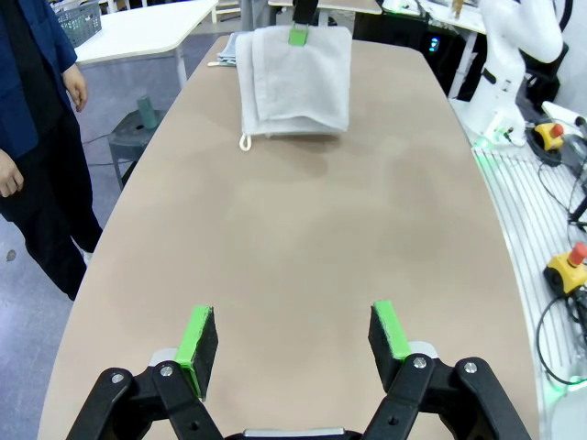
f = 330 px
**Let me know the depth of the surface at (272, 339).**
13.9 in

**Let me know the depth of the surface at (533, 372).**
12.4 in

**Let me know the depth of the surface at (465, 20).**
57.4 in

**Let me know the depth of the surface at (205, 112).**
24.1 in

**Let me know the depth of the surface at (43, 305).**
48.9 in

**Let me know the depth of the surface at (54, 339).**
45.4 in

